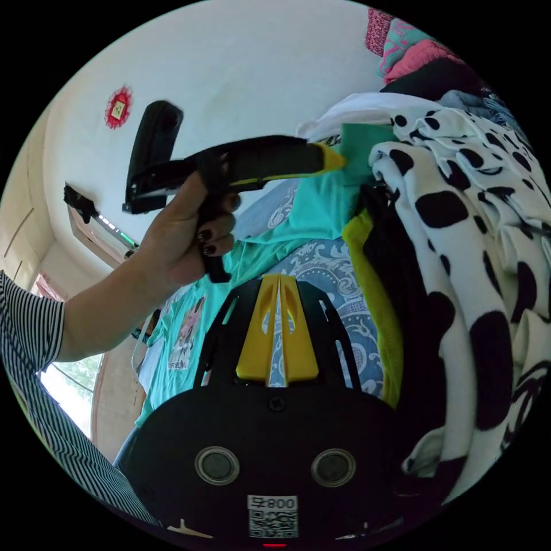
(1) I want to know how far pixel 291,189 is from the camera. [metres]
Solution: Close to 0.788 m.
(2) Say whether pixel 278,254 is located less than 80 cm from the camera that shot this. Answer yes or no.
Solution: yes
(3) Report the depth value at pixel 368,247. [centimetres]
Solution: 18.7 cm or so.
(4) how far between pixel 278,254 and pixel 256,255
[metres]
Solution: About 0.142 m, straight-line.
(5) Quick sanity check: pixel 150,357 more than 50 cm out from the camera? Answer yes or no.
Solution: yes
